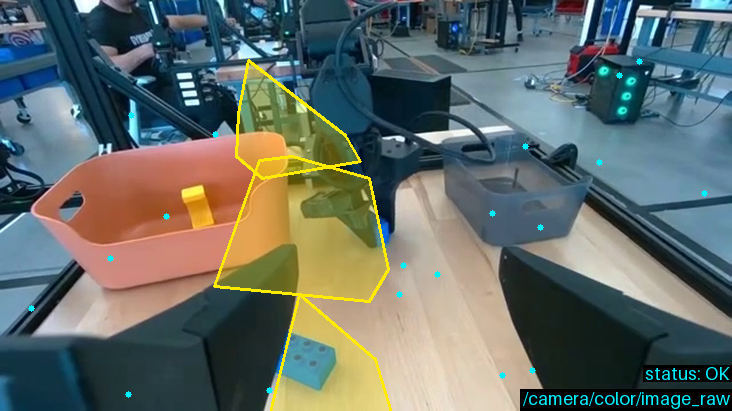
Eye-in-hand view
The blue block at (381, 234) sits 37.1 cm from the gripper's fingertips.
